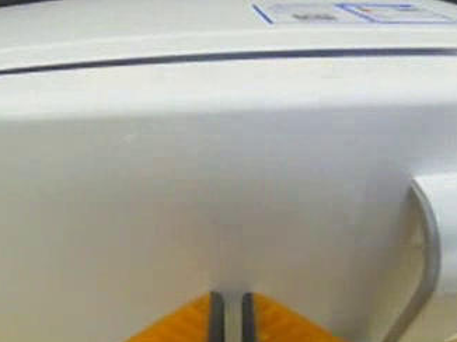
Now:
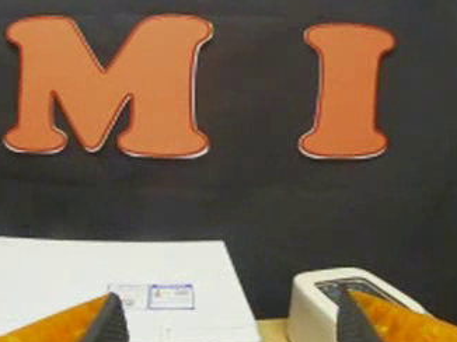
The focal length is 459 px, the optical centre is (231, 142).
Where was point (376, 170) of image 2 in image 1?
out of view
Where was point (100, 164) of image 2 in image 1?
out of view
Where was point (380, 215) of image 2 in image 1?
out of view
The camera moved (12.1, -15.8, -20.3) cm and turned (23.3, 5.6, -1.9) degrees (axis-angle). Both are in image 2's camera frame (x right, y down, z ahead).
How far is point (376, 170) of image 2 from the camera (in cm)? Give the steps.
Match in image 1: out of view, so can't triangulate
Depth ≈ 86.4 cm
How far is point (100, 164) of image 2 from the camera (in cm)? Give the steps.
Match in image 1: out of view, so can't triangulate
Depth ≈ 83.2 cm
